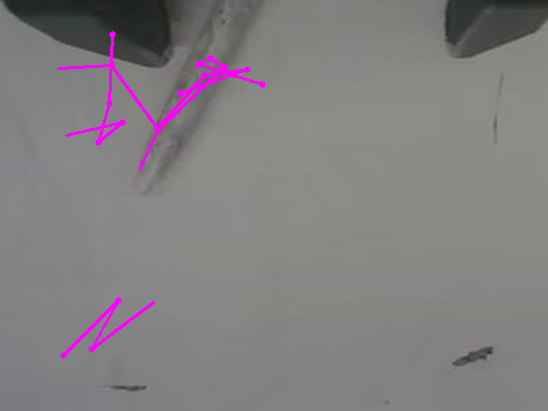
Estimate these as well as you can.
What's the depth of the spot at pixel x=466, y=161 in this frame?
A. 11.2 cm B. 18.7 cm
A.

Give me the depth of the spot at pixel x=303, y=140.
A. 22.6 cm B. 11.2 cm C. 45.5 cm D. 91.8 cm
B.

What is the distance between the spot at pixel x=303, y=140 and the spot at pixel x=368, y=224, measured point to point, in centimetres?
1.8 cm

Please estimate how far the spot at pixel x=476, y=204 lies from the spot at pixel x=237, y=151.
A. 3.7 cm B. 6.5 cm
A.

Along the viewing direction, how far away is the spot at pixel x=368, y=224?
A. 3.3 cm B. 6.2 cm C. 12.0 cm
C.

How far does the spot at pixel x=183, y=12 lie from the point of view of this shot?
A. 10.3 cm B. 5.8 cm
A.

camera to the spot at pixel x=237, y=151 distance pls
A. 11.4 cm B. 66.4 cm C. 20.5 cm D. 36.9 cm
A.

